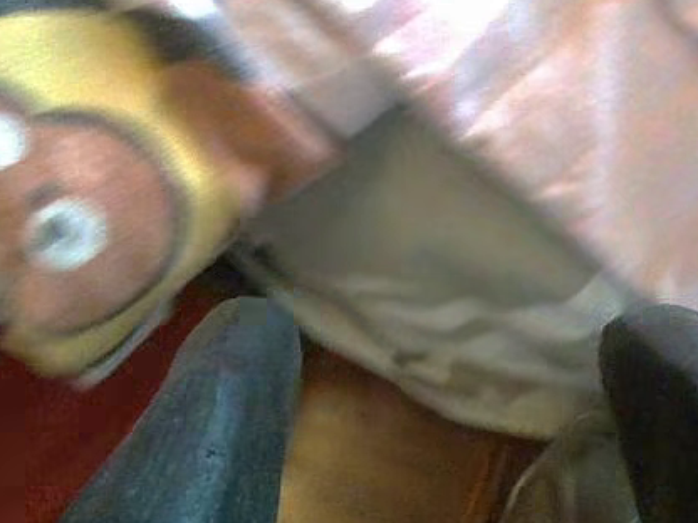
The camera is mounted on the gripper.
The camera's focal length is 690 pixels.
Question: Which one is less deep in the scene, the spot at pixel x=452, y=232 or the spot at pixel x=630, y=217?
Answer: the spot at pixel x=630, y=217

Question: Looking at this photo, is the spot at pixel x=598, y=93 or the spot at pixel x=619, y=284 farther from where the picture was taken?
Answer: the spot at pixel x=619, y=284

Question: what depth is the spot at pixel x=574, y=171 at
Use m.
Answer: about 0.144 meters

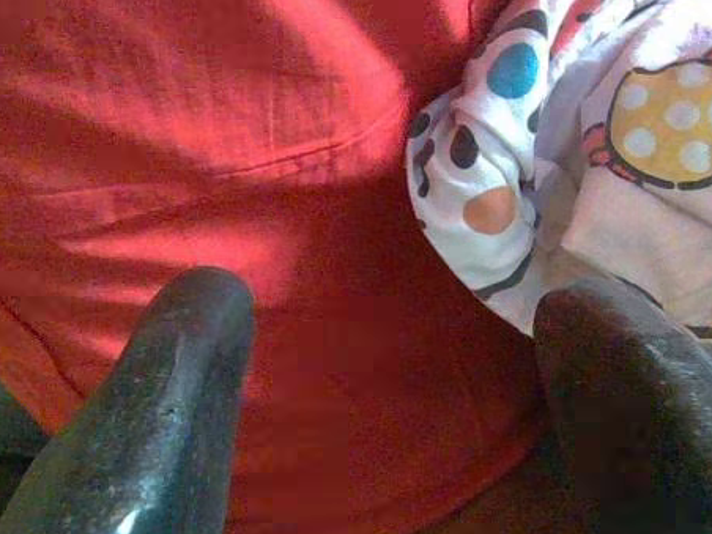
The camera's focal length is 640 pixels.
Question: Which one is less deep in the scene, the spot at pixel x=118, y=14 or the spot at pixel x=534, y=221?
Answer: the spot at pixel x=118, y=14

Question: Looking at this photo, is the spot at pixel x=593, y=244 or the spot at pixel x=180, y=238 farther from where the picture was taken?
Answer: the spot at pixel x=593, y=244

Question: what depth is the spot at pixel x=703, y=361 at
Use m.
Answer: about 0.072 meters

